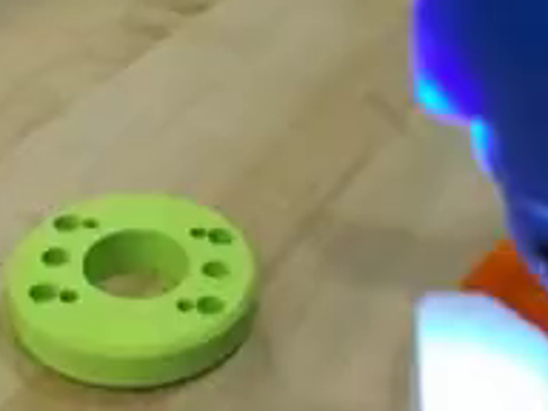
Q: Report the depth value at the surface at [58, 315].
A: 36.0 centimeters
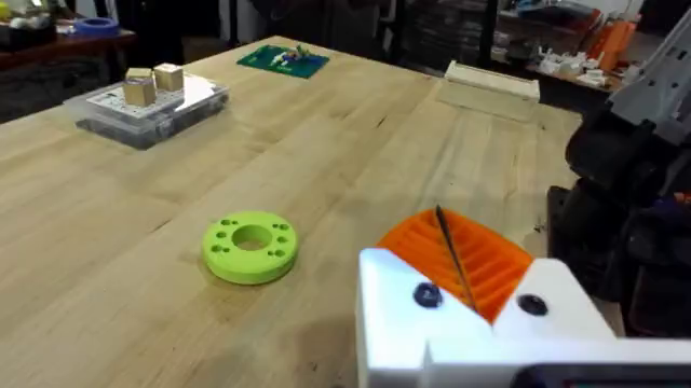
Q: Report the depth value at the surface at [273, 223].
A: 39.4 centimeters
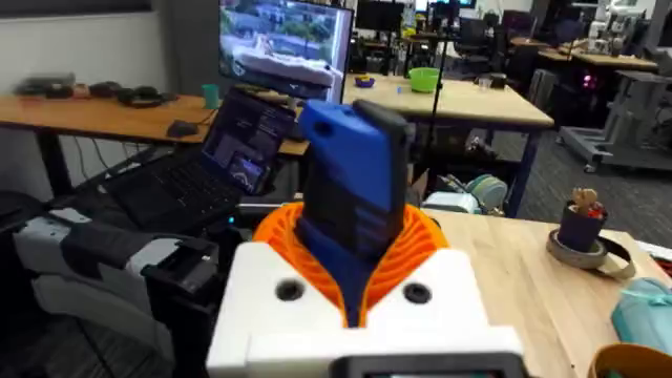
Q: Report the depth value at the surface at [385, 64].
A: 468.9 centimeters
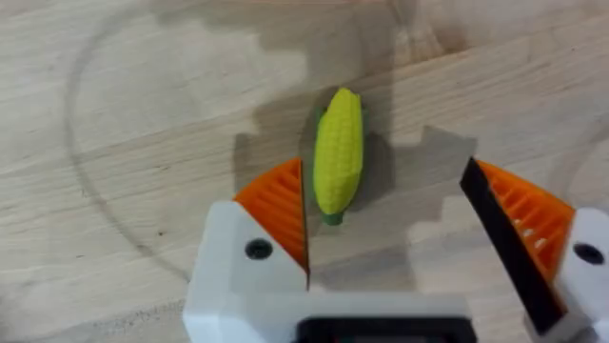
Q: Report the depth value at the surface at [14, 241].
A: 22.1 centimeters
